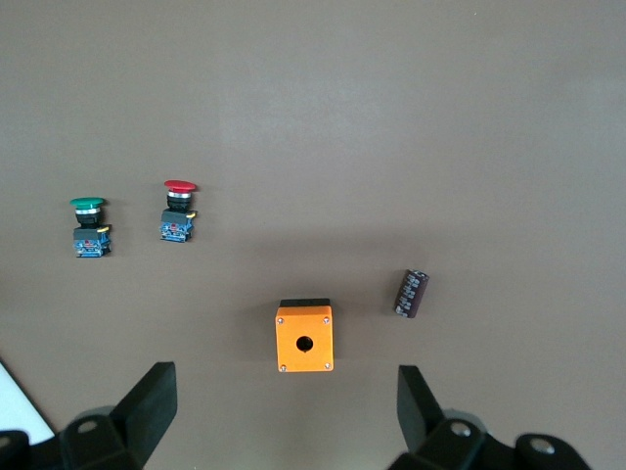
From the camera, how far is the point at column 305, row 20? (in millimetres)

Maybe 469 millimetres.

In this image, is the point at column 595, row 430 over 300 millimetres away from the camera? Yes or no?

Yes.

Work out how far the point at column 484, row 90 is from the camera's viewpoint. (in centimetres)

It's roughly 48 centimetres from the lens.

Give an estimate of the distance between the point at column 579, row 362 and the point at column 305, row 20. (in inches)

About 24 inches.

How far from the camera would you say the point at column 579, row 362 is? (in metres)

0.56 metres, roughly.

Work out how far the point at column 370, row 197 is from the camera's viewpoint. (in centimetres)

It's 51 centimetres away.

